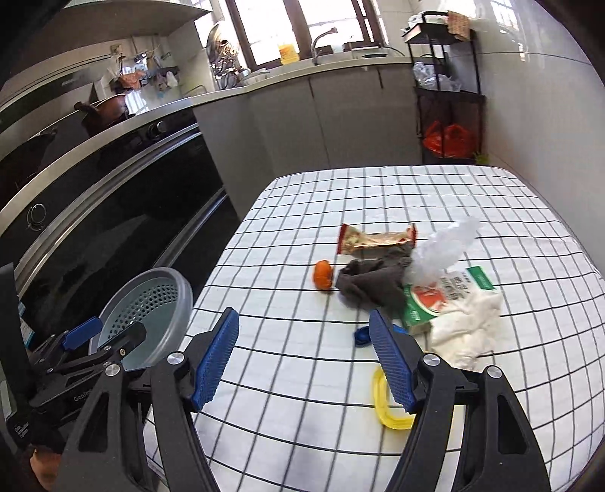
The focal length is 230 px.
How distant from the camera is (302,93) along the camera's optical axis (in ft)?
3.211

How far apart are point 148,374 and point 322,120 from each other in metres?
1.272

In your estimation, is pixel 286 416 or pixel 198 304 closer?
pixel 286 416

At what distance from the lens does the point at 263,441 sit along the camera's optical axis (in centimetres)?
16.9

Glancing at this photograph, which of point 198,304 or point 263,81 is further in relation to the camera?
point 263,81

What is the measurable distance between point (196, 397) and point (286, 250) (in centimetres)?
32.4

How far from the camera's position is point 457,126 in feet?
2.071

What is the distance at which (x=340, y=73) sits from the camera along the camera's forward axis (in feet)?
2.834

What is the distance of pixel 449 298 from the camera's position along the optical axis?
0.207 m

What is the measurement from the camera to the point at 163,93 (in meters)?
1.007

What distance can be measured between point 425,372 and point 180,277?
0.396 m

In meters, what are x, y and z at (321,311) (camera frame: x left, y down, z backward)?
(-0.021, 0.063, -0.274)

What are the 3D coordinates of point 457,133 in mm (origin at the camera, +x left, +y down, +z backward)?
(-585, -475, -649)

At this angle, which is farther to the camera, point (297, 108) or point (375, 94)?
point (297, 108)

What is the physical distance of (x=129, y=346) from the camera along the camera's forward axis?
0.132 m

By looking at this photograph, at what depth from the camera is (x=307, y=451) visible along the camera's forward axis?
155mm

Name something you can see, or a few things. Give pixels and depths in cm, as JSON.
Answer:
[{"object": "desk", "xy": [302, 211], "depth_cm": 46.1}]

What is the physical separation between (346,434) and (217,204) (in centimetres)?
87.9
